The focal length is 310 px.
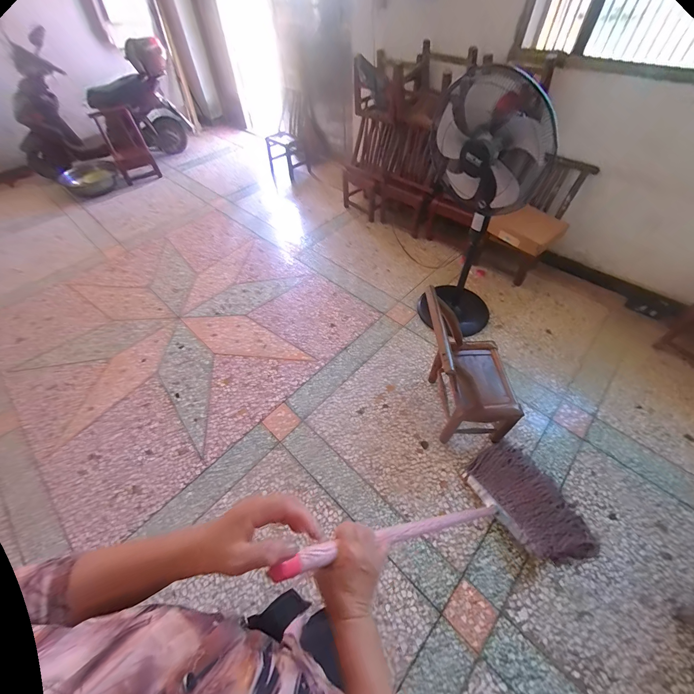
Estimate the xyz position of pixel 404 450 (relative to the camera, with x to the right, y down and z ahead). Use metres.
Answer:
(0.262, 0.474, 1.402)

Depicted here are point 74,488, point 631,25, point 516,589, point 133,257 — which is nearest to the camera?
point 516,589

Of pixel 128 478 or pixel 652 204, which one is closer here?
pixel 128 478

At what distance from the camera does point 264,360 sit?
5.620 ft

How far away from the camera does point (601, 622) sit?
3.411 feet

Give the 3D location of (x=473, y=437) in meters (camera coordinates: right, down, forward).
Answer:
(0.586, 0.421, 1.417)

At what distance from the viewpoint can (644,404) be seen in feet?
4.77

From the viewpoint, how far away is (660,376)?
155.2 centimetres

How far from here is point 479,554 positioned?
116.0 cm

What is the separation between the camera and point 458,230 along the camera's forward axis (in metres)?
2.06

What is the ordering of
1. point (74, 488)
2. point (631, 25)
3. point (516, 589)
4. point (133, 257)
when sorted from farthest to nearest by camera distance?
1. point (133, 257)
2. point (631, 25)
3. point (74, 488)
4. point (516, 589)

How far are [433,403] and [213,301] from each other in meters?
1.50

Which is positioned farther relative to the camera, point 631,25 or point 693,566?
point 631,25

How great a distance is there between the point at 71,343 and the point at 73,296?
42.5 centimetres

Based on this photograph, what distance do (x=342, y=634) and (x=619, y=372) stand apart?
1914 mm

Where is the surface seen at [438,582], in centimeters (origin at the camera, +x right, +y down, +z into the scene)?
(33.2, 85.3, 111.2)

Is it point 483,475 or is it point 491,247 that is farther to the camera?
point 491,247

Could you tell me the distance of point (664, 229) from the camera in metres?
1.72

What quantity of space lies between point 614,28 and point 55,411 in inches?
131.93

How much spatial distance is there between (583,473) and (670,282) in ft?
4.49

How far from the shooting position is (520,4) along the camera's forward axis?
1.56m

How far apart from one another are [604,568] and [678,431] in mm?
805

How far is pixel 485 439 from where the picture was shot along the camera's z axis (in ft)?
4.59
